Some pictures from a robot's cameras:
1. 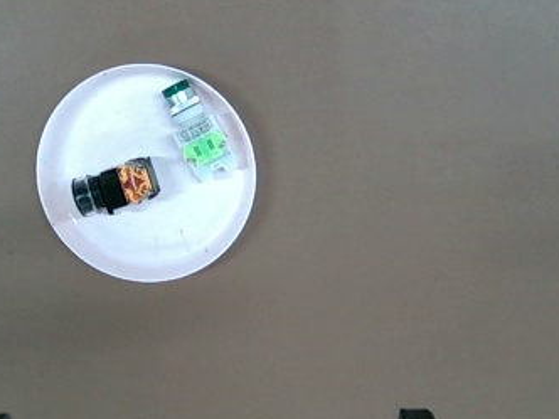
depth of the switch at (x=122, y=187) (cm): 53.0
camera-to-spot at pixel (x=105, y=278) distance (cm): 57.5
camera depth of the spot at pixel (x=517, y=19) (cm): 53.4
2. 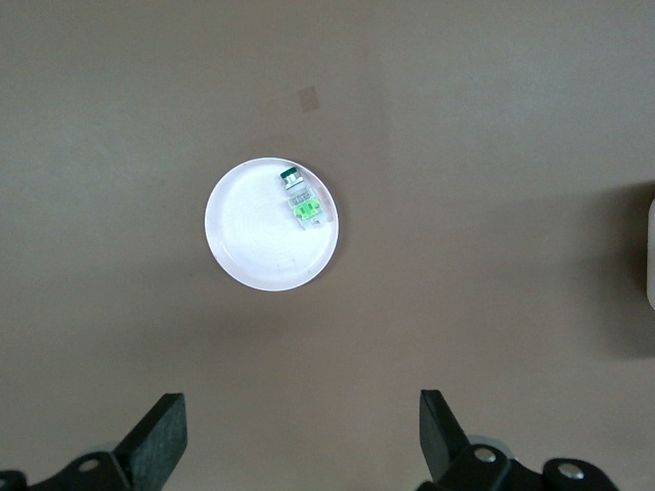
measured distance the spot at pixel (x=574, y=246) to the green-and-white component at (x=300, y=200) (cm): 38.6
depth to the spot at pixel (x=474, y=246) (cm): 55.4
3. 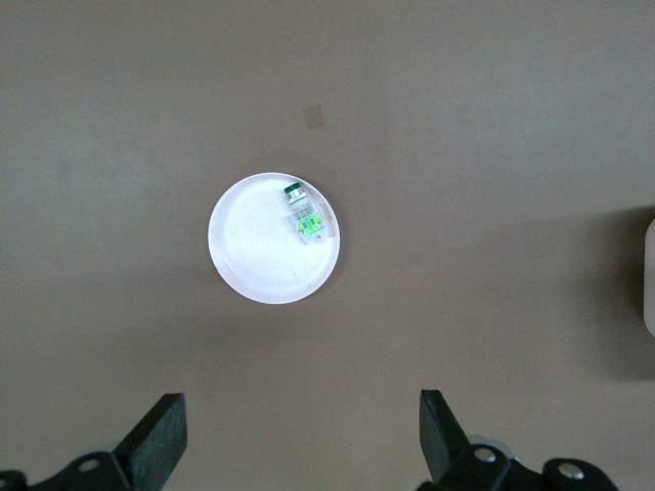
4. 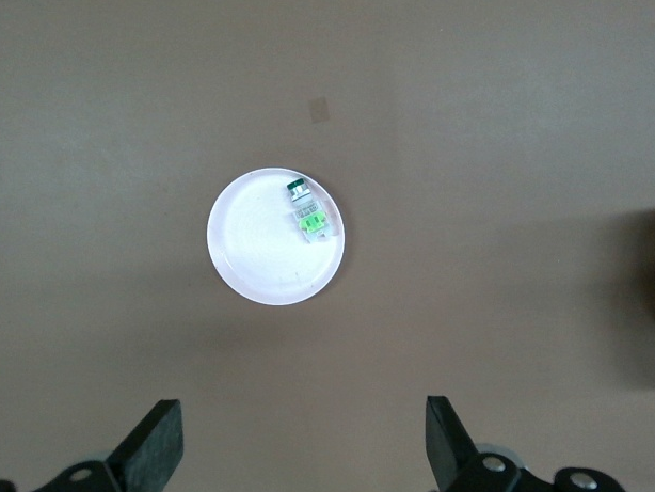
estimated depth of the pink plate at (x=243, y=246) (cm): 57.0
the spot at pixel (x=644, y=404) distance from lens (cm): 57.4
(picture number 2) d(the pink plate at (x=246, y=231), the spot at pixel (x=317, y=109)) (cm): 19.3
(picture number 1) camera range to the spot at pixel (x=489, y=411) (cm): 60.3
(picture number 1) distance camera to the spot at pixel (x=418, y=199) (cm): 56.3
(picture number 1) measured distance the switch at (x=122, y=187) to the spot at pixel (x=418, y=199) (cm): 25.0
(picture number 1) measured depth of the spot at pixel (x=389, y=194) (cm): 56.2
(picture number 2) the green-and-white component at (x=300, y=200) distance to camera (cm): 52.5
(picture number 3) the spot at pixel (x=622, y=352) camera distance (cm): 57.2
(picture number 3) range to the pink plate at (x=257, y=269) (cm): 57.3
